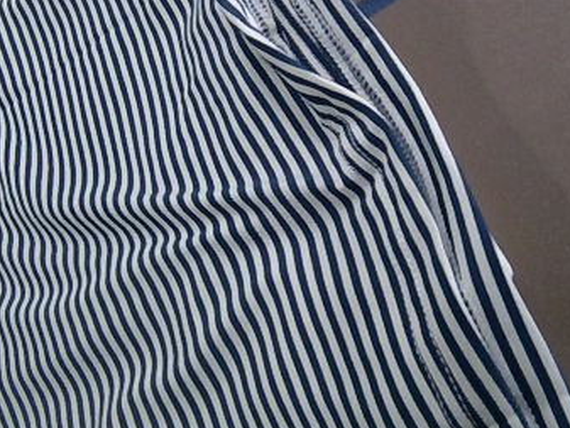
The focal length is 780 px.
**How far into the scene is the surface at (235, 129), counting from the camera, in centimetres? Number only.**
31.5

**How far away does the surface at (342, 291) sit from the point where this was shot, in centimetres? Number only.**
26.2

**From the viewpoint of this shot, is the surface at (305, 276) under 13 cm away? True or false?**
False

**Which one is closer to the lens, the surface at (393, 176) or the surface at (41, 279), in this image?**
surface at (393, 176)

**Is the surface at (557, 403) nearer than 30 cm to the camera or not? True or false?**
True

